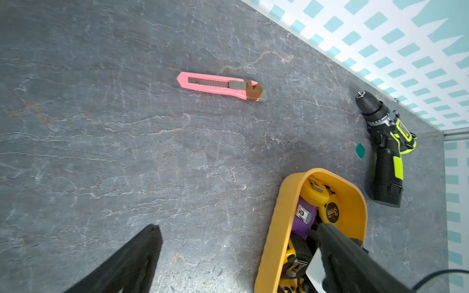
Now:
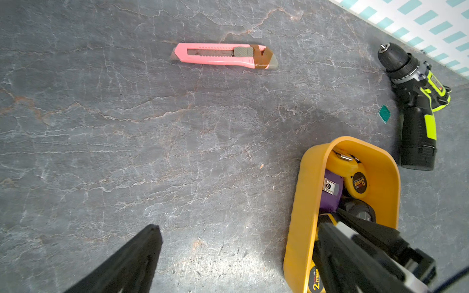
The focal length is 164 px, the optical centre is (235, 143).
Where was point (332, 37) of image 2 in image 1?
[316, 80]
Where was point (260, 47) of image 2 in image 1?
[252, 83]
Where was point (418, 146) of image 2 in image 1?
[387, 183]
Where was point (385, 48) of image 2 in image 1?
[361, 95]
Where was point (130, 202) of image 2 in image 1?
[116, 210]
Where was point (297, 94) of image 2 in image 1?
[282, 126]
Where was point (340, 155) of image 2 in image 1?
[313, 185]
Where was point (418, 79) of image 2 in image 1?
[388, 124]
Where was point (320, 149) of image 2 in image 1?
[296, 177]
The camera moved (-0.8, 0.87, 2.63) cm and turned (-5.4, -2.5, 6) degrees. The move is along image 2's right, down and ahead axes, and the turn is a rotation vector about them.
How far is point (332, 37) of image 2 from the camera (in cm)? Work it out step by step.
Same point in image 1: (316, 80)
Lens distortion: small, but non-square pixels can throw off triangulation
Depth by eye ≈ 33.5 cm
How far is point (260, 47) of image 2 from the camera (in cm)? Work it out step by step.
Same point in image 1: (252, 83)
Lens distortion: small, but non-square pixels can throw off triangulation
Depth by eye ≈ 26.3 cm
